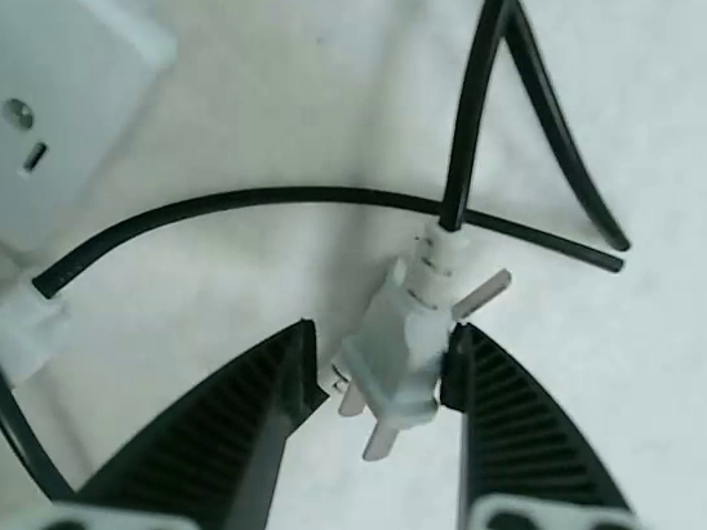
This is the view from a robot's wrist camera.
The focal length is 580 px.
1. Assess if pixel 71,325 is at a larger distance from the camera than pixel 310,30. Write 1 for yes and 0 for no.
1
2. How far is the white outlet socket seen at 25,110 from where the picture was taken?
approx. 10cm
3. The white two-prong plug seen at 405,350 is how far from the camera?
approx. 12cm
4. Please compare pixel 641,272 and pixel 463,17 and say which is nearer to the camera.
pixel 463,17
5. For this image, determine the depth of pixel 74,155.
approx. 10cm
